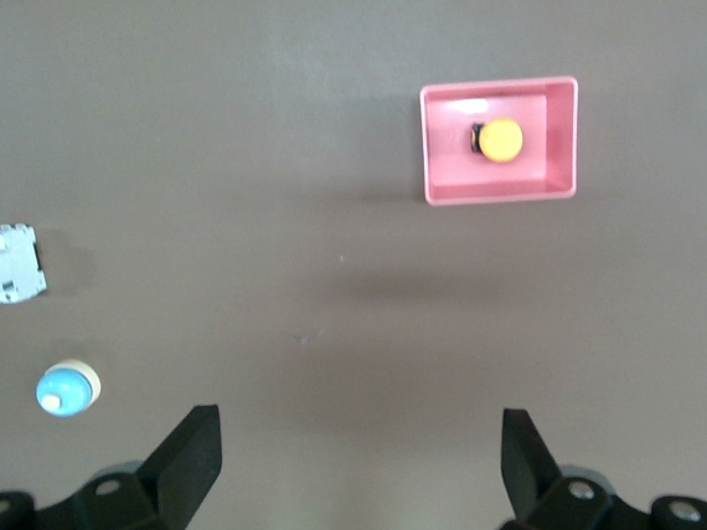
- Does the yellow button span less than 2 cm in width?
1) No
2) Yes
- 1
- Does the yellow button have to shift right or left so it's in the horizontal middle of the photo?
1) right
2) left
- 2
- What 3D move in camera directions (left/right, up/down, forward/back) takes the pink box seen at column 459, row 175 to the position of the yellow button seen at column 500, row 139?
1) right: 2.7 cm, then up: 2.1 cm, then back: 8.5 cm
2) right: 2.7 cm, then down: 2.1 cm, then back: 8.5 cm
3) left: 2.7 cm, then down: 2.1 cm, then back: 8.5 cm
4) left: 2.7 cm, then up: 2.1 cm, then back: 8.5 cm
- 1
